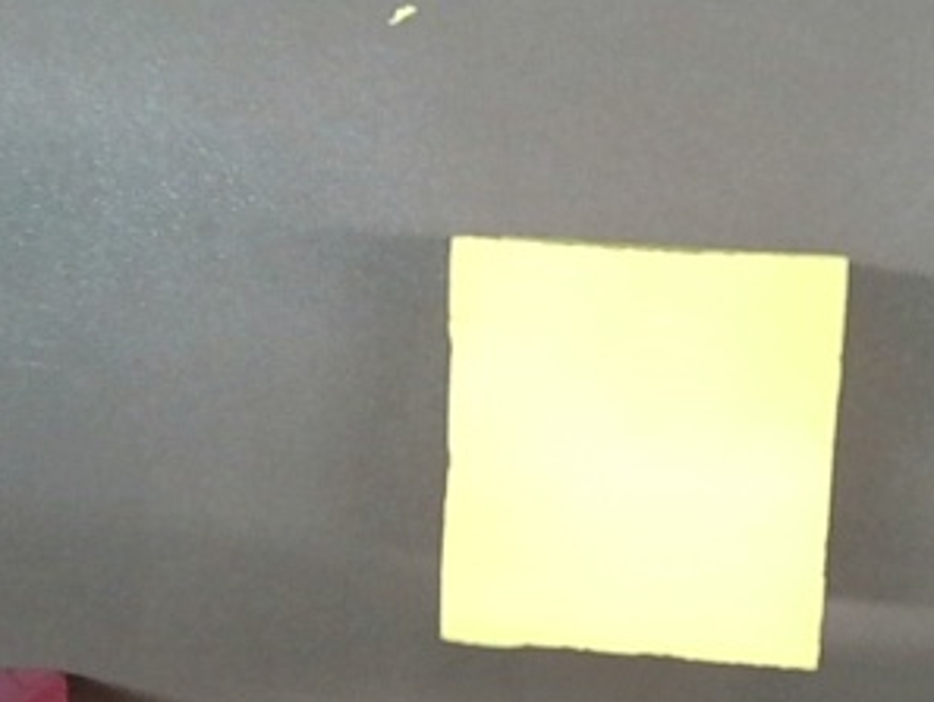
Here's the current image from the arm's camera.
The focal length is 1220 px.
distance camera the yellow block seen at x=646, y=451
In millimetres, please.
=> Estimated at 186 millimetres.
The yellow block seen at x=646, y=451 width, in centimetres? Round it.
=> Around 6 centimetres, I'd say.
